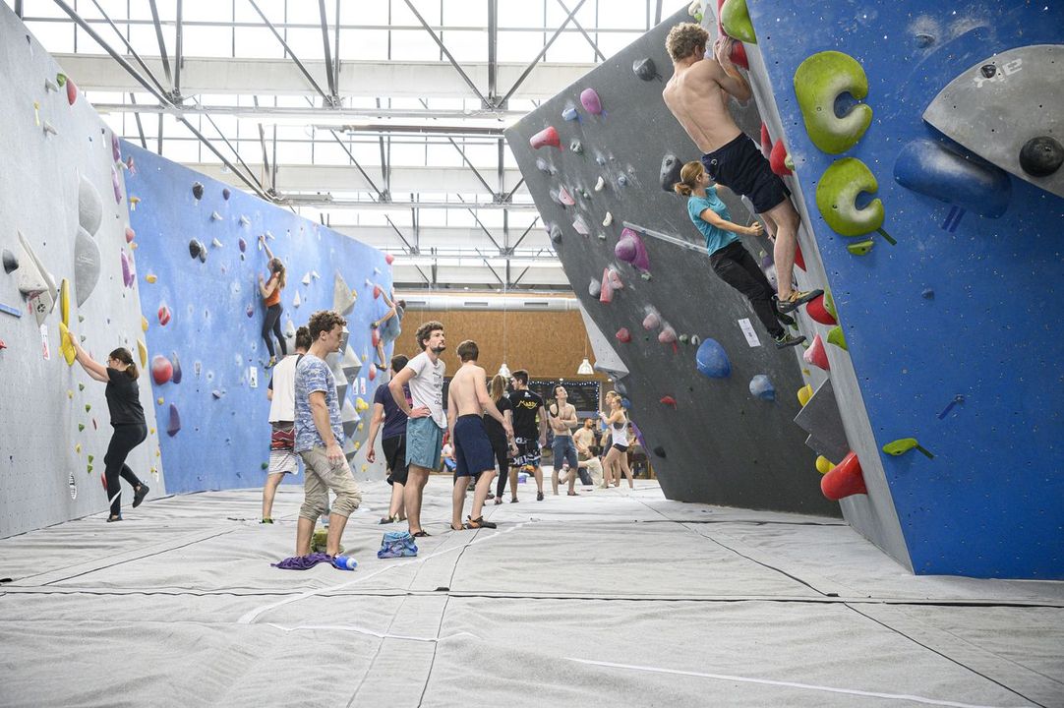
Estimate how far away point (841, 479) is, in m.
5.04
